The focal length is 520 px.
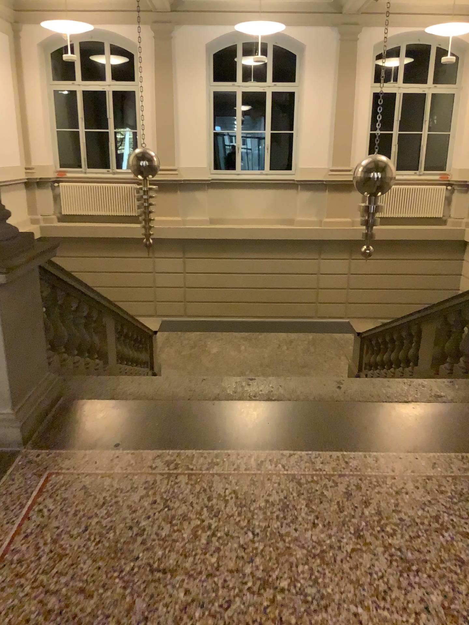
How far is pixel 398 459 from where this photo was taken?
96.0 inches

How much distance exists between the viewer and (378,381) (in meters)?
3.29

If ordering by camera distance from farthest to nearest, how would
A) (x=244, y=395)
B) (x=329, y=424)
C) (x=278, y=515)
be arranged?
(x=244, y=395) → (x=329, y=424) → (x=278, y=515)

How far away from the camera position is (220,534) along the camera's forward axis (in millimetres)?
1933

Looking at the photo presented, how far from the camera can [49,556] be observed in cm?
182

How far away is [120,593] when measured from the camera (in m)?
1.67

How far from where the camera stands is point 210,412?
2836 millimetres

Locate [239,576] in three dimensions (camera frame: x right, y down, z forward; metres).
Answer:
(0.02, 0.91, 1.75)

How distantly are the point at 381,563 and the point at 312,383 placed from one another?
4.99 ft

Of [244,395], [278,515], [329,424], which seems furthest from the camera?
[244,395]

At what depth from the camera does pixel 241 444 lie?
2596 millimetres

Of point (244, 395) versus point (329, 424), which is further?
point (244, 395)

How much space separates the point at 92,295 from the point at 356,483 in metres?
2.72

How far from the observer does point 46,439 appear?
256cm

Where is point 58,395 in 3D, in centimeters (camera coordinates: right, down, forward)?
(-101, 52, 299)

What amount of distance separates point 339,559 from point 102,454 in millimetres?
1186

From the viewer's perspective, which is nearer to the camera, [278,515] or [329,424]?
[278,515]

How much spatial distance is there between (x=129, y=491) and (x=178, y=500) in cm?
22

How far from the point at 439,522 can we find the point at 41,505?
1.57 metres

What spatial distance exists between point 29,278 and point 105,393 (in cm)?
86

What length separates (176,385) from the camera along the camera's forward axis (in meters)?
3.20

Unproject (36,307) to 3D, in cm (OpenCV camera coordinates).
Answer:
(-100, 1, 264)
